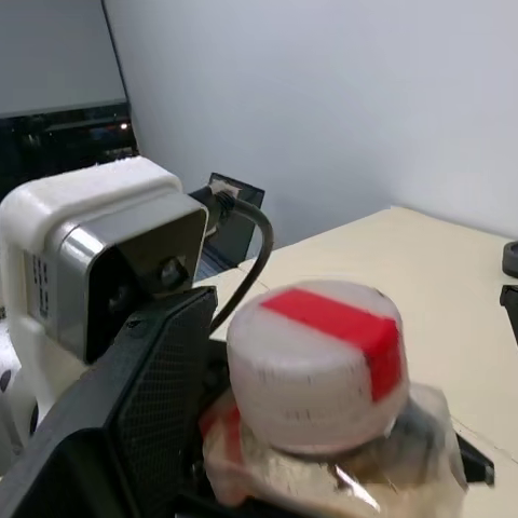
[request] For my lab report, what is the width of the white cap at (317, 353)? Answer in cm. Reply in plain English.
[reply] I'd say 3.9 cm.
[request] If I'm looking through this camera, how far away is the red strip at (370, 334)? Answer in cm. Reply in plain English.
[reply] Depth: 9.0 cm.
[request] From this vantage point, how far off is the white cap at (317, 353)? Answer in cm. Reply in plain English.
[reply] Looks like 8.6 cm.
